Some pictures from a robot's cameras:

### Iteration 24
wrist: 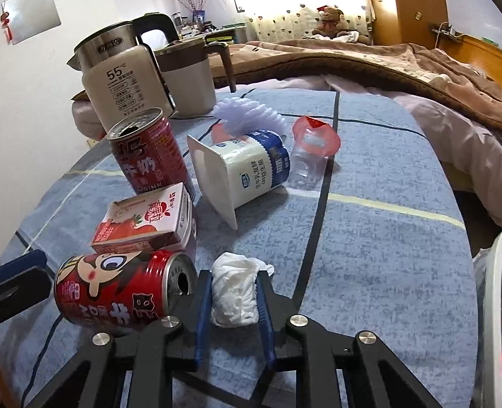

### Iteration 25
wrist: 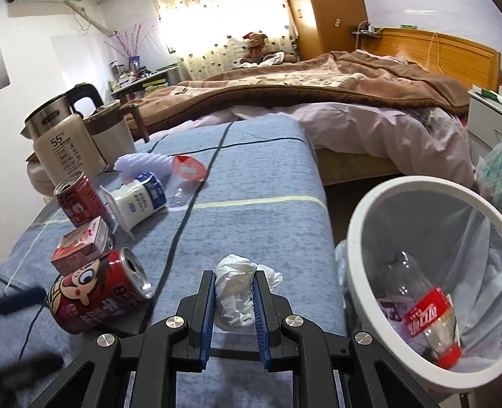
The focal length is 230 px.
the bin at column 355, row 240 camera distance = 7 inches
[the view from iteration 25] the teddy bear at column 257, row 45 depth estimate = 83 inches
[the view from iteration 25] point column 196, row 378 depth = 4 inches
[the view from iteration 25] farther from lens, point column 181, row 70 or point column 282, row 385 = point column 181, row 70
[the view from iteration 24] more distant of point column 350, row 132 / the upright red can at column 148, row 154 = point column 350, row 132
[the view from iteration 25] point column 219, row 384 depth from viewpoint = 4 inches
